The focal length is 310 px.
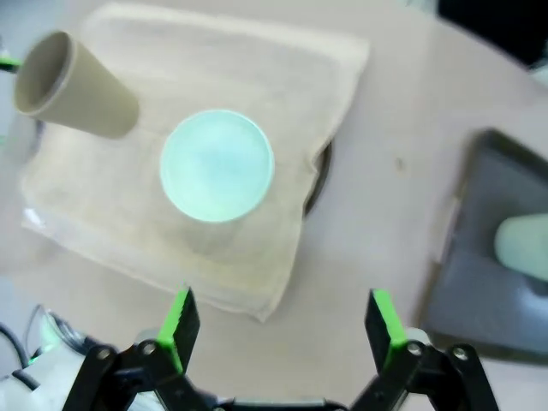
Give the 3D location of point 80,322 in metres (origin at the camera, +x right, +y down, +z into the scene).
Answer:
(-0.284, 0.159, 0.366)

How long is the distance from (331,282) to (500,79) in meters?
0.380

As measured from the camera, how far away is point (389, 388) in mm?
78

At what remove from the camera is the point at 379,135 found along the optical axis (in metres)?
0.349

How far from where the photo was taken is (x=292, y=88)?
34.1 centimetres

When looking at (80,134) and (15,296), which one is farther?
(15,296)

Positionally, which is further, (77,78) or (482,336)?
(482,336)

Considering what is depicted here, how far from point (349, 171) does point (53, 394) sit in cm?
57.6

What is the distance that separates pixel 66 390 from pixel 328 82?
62.8 cm

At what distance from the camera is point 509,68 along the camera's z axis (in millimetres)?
339

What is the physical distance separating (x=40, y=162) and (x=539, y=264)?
0.648m

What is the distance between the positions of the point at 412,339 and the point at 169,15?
462mm

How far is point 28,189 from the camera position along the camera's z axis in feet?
1.169

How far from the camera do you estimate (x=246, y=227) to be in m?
0.339

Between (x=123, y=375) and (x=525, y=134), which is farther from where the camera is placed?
(x=525, y=134)

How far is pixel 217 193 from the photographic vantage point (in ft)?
0.997

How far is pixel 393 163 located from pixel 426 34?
7.87 inches

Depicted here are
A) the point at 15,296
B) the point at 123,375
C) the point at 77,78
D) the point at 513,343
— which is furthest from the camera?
the point at 15,296

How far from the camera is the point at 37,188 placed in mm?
357

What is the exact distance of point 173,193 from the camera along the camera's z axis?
302mm

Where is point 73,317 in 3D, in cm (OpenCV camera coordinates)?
(-29.9, 15.3, 36.7)

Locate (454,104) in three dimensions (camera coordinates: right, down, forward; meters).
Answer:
(0.230, -0.141, 0.344)

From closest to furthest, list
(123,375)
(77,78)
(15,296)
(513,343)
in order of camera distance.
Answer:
(123,375), (77,78), (513,343), (15,296)
